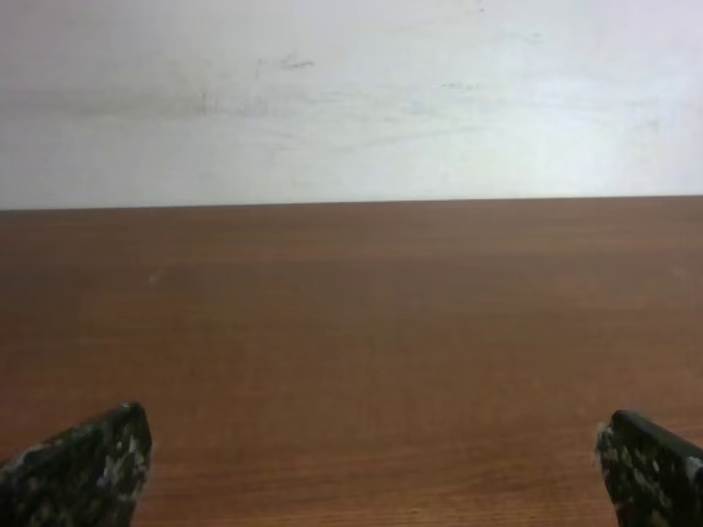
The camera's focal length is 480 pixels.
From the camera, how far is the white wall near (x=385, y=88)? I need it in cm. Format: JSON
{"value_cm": 55.8}

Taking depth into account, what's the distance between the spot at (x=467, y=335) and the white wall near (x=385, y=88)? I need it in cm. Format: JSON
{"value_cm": 32.3}

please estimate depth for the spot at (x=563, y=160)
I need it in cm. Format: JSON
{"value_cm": 60.0}

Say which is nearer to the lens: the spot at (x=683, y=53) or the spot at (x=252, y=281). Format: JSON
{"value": "spot at (x=252, y=281)"}

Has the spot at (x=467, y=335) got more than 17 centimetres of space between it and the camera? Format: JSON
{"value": true}

